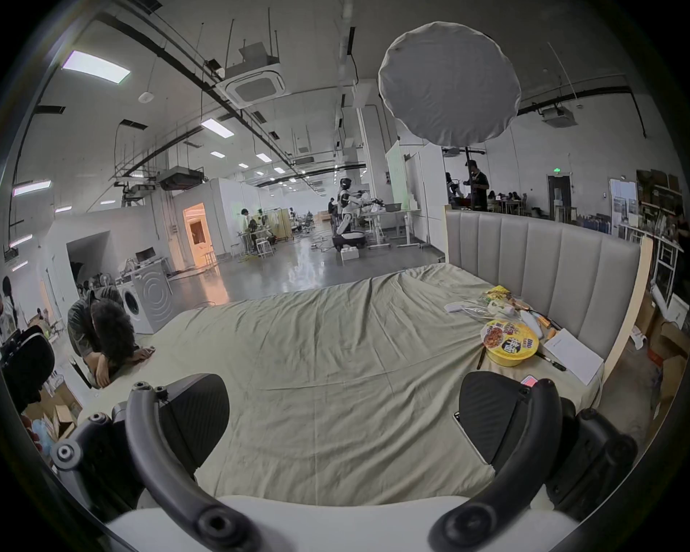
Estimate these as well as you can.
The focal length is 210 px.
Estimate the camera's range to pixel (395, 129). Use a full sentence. Pixel (395, 129) lies at roughly 513.6 cm from the camera.
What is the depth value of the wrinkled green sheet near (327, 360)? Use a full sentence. From the viewpoint of this photo, the wrinkled green sheet near (327, 360) is 62.0 cm away.
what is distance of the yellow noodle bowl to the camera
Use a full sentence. The image puts the yellow noodle bowl at a depth of 44.4 cm.
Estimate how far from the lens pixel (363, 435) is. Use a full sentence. As far as I can tell, pixel (363, 435) is 35.7 cm from the camera.
